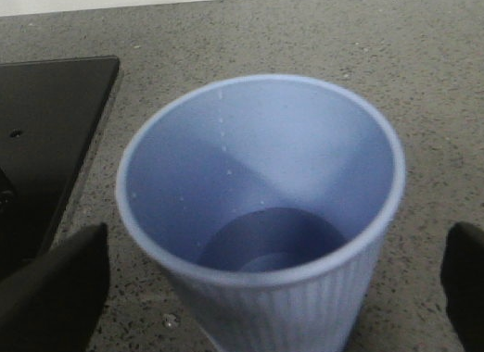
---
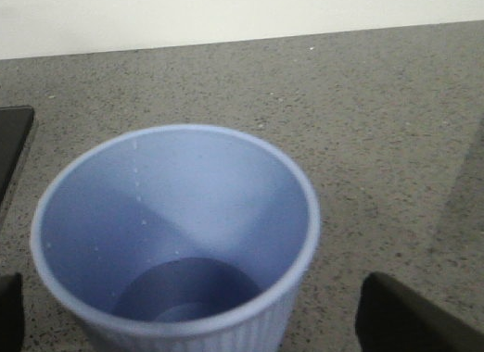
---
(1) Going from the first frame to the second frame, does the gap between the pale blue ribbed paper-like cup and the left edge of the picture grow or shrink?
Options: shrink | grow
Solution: shrink
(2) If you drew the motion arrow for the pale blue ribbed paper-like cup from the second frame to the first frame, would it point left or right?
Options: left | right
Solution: right
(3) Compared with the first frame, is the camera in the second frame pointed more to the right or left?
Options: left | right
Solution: right
